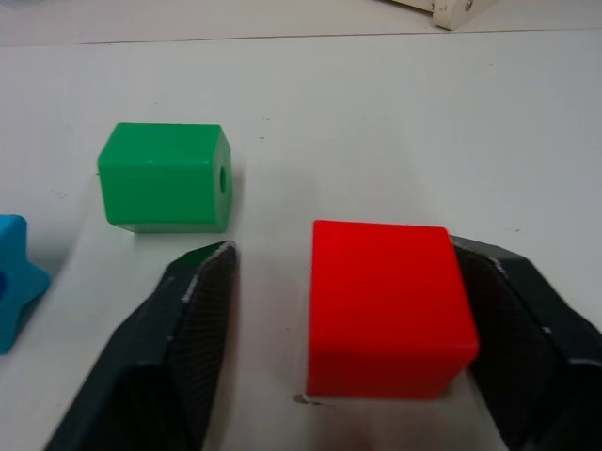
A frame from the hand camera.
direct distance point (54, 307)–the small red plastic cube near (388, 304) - 4 inches
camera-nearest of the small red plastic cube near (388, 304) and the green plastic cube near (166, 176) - The small red plastic cube
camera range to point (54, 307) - 4 inches
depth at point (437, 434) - 3 inches
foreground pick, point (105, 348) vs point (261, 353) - Point (105, 348)
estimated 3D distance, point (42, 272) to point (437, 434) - 4 inches
